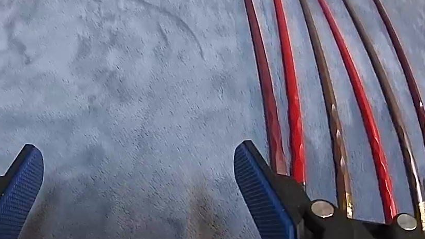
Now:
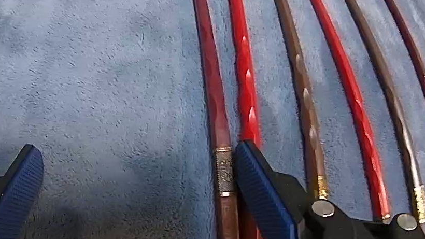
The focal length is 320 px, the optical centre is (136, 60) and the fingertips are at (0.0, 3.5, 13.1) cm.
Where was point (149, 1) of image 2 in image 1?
[224, 63]
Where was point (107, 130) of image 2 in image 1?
[200, 162]
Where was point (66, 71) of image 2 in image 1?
[167, 118]
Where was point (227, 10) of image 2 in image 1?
[282, 70]
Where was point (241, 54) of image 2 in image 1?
[292, 104]
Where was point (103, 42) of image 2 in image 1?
[193, 95]
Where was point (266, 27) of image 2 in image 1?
[310, 83]
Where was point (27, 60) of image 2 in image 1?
[134, 108]
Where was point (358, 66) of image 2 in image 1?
[377, 111]
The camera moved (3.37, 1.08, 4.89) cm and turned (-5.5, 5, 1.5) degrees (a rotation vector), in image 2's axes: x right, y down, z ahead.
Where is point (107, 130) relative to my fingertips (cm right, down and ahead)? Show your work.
Match in image 1: (200, 162)
Lens distortion: too large to triangulate
Estimated depth ≈ 12.8 cm
Right of the camera = (x - centre x) × depth / focal length = (107 - 136) × 12.8 / 320 = -1.2 cm
Down from the camera = (y - centre y) × depth / focal length = (130 - 60) × 12.8 / 320 = 2.8 cm
Offset = (right, down, depth) - fingertips = (-1.2, 2.8, 12.8) - (0.0, 3.5, 13.1) = (-1.2, -0.7, -0.3) cm
Between the fingers? yes
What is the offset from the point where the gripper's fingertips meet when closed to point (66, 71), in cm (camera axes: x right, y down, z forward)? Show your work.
Match in image 1: (167, 118)
Lens distortion: small
Corrected for the turn = (167, 118) rotated by (5.5, -5, -1.5) degrees = (140, 86)
Parallax in x = 140 - 66 = 74 px
Pixels from centre = 140 - 136 = 4 px
Depth = (focal length × move right - pixels from centre × move ahead) / parallax = (320 × 3.37 - 4 × 4.89) / 74 = (1078.4 - 19.56) / 74 = 1058.84 / 74 = 14.3 cm
Right of the camera = (x - centre x) × depth / focal length = (66 - 136) × 14.3 / 320 = -3.1 cm
Down from the camera = (y - centre y) × depth / focal length = (71 - 60) × 14.3 / 320 = 0.5 cm
Offset = (right, down, depth) - fingertips = (-3.1, 0.5, 14.3) - (0.0, 3.5, 13.1) = (-3.1, -3.0, 1.2) cm
Between the fingers? no
